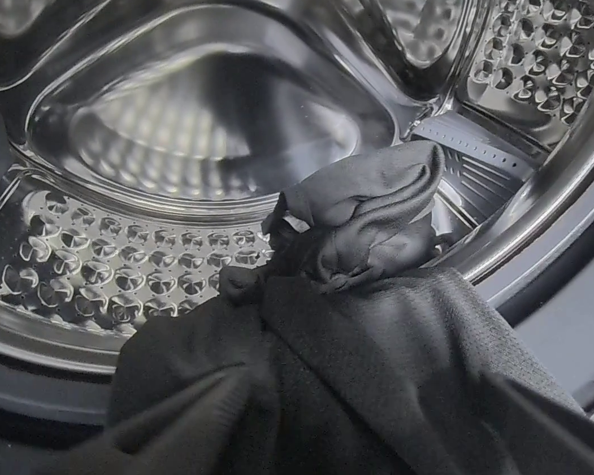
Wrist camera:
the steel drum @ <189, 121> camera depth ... 26.2 centimetres
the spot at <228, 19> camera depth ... 20.5 centimetres
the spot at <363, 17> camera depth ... 22.1 centimetres
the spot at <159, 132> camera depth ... 25.9 centimetres
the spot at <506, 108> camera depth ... 22.8 centimetres
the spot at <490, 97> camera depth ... 24.4 centimetres
